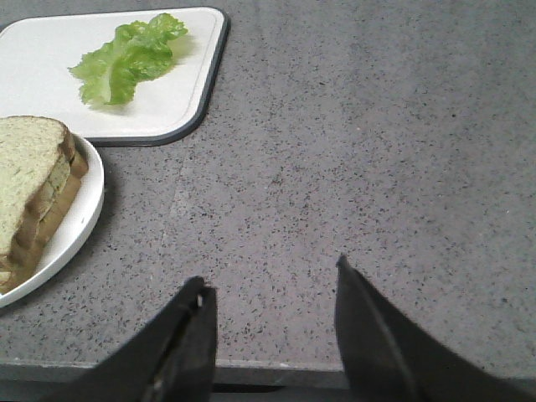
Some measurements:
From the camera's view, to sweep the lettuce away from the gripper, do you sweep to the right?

no

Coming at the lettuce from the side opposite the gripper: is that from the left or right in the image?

left

